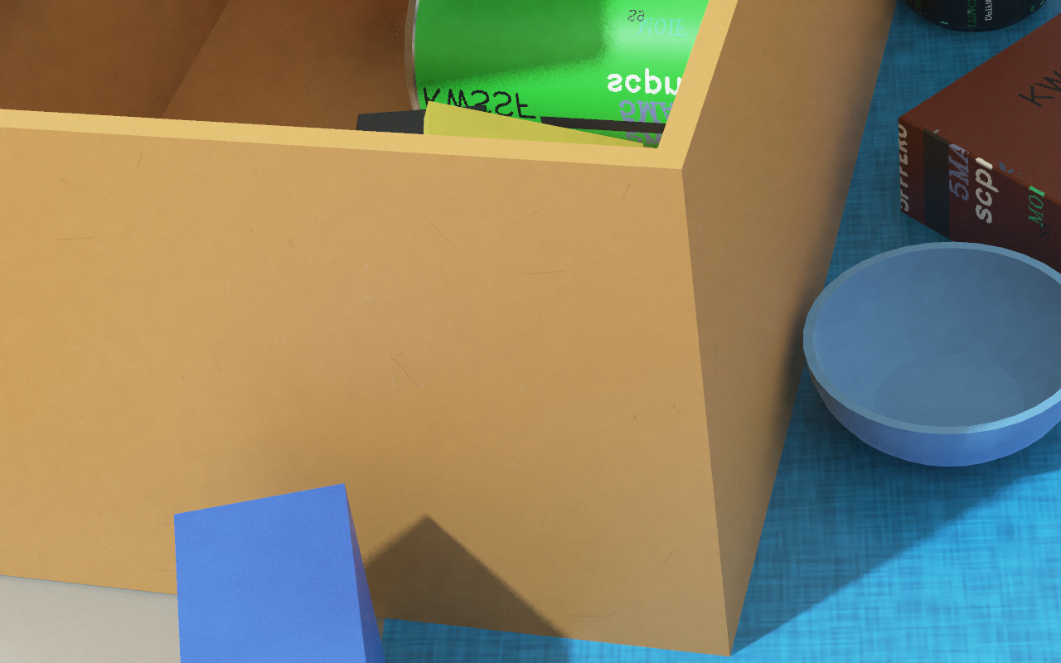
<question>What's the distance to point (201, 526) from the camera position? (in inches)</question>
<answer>26.1</answer>
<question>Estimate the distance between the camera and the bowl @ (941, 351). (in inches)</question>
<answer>30.7</answer>
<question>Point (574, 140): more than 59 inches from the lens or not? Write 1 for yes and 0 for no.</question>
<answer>0</answer>
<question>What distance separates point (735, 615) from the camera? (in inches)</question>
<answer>27.8</answer>
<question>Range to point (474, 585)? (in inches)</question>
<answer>28.0</answer>
